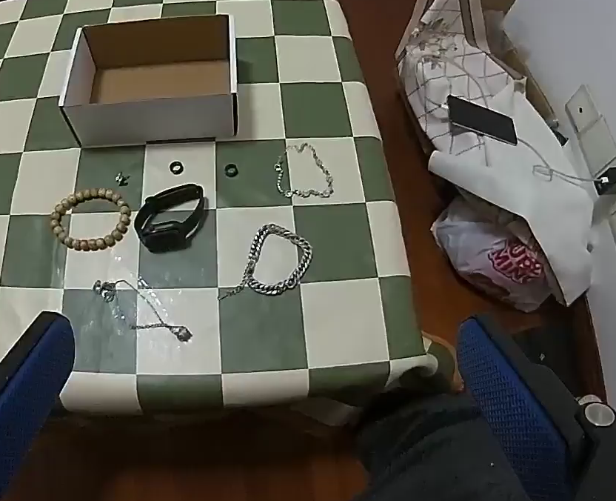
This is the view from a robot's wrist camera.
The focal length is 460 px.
Depth check: which is nearer the camera, the spot at pixel (x=274, y=344) or the spot at pixel (x=88, y=471)? Answer: the spot at pixel (x=274, y=344)
Say the depth of the spot at pixel (x=298, y=433). Roughly is fine. Answer: approximately 775 mm
The spot at pixel (x=294, y=375) — depth? Roughly is fine. Answer: approximately 396 mm
hey which is further back, the spot at pixel (x=326, y=210) or the spot at pixel (x=91, y=333) Answer: the spot at pixel (x=326, y=210)
Along the viewing direction, how far away is the spot at pixel (x=255, y=166)? Roughly is fine. Answer: approximately 464 mm
Please estimate how far the spot at pixel (x=298, y=433) lies from the spot at pixel (x=274, y=344). Roughly is fine. Answer: approximately 446 mm
What's the spatial distance between the spot at pixel (x=255, y=166) and the spot at pixel (x=91, y=333)? Roughly is fine. Answer: approximately 234 mm
